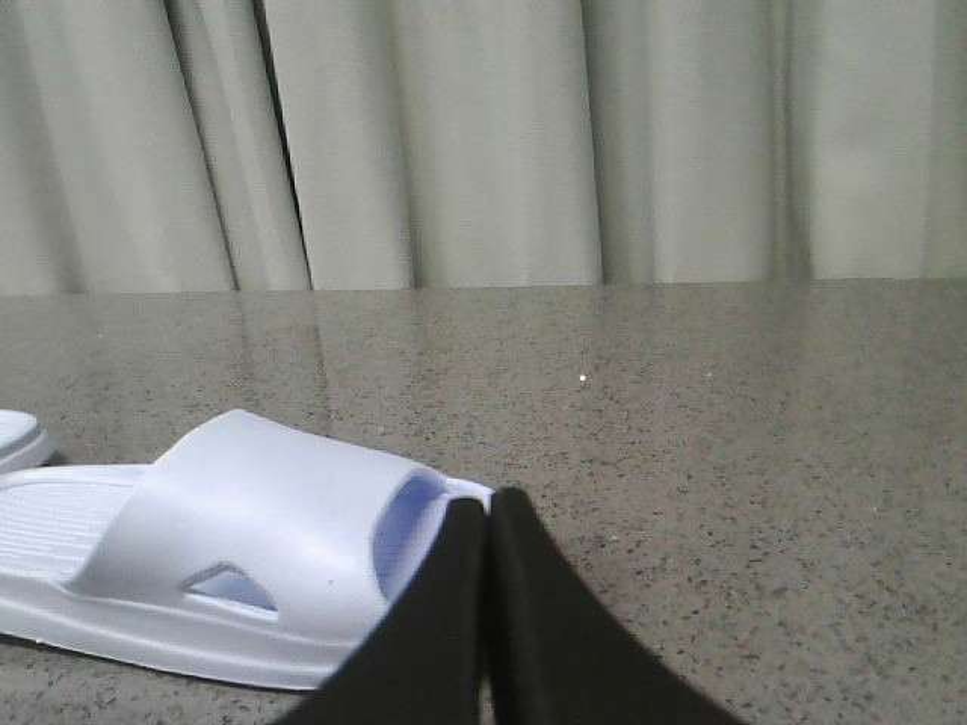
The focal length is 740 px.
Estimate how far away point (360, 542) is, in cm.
23.2
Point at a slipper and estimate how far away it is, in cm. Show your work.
Location: (244, 558)
Endpoints: (202, 676), (259, 419)
Size in the image = √((259 − 202)² + (676 − 419)²) = 263 px
Real size ≈ 8.9 cm
Distance from the camera = focal length × real size / size in the image = 740 × 8.9 / 263 = 25.0 cm
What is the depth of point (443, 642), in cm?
7.4
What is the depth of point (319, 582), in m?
0.223
